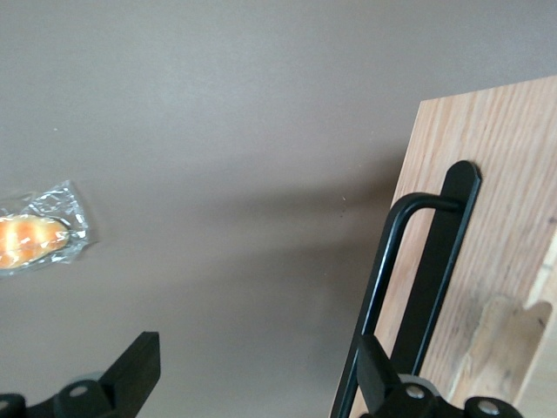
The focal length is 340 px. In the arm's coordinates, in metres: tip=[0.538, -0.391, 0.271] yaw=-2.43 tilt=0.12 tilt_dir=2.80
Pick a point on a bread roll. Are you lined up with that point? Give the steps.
Bread roll: pixel (30, 237)
Going straight down, the gripper lands at: (257, 199)
Error right in the picture ≈ -0.260 m
Error up in the picture ≈ -0.031 m
Picture right, in the arm's axes = (cos(yaw), sin(yaw)) = (cos(-2.43), sin(-2.43)) = (-0.757, -0.653)
Picture up, in the arm's axes = (-sin(yaw), cos(yaw)) = (0.653, -0.757)
Move = error right · picture right + error up · picture up = -0.260 · (-0.757, -0.653) + (-0.031) · (0.653, -0.757) = (0.177, 0.193) m
Goal = tip + move = (0.538, -0.391) + (0.177, 0.193) = (0.715, -0.198) m
Length of the move = √(0.177² + 0.193²) = 0.262 m
Lined up (within 0.02 m)? 0.262 ≥ 0.02, so no
